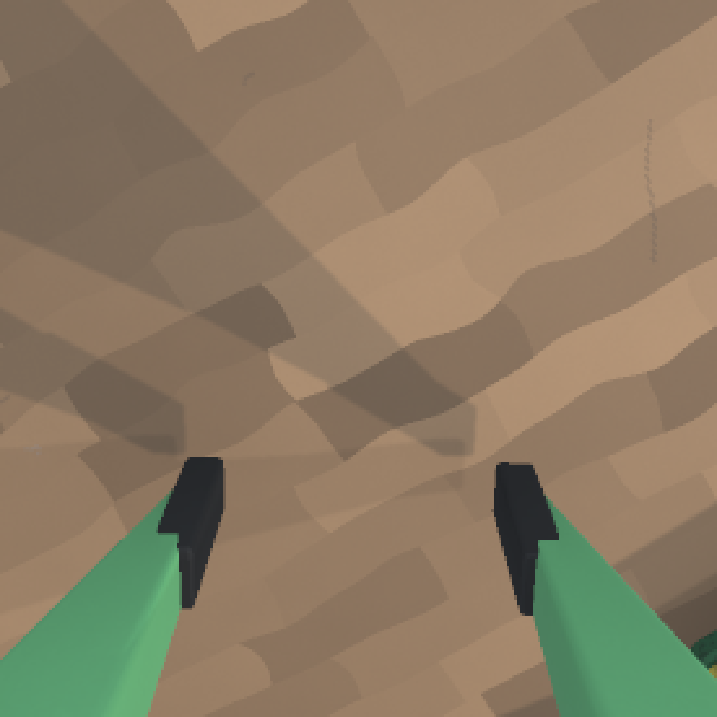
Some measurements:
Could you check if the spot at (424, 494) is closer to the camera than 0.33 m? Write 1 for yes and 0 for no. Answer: 1
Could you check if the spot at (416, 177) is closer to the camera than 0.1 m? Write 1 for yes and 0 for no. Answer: 0
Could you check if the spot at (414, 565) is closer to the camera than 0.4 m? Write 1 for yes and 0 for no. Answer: 1
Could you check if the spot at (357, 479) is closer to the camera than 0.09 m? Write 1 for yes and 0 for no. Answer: 0
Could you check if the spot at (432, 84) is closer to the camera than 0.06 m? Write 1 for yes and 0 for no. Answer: 0
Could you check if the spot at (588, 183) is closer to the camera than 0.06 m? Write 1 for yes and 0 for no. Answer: 0
